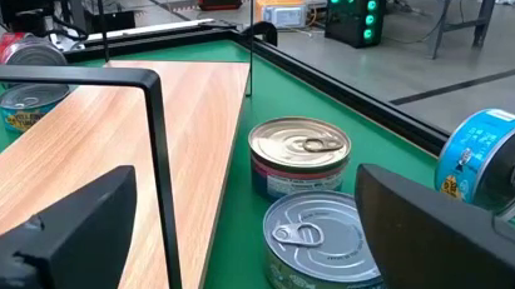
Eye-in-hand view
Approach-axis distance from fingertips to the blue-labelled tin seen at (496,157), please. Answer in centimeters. 14.7 centimetres along the approach axis.
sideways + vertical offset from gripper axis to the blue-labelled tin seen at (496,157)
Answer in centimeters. The gripper should go 18.4 centimetres to the right and 6.2 centimetres down.
